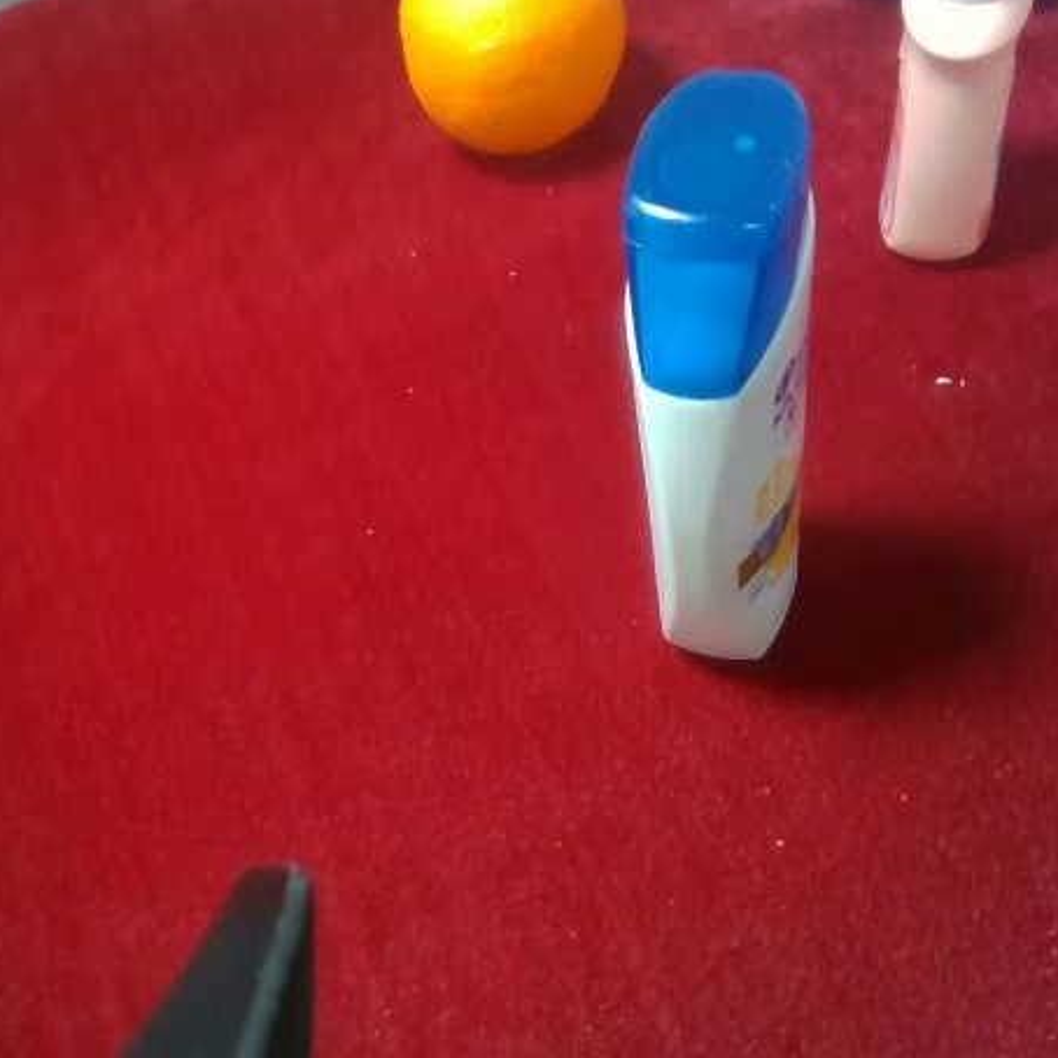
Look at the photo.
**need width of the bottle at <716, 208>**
Maybe 3.6 cm.

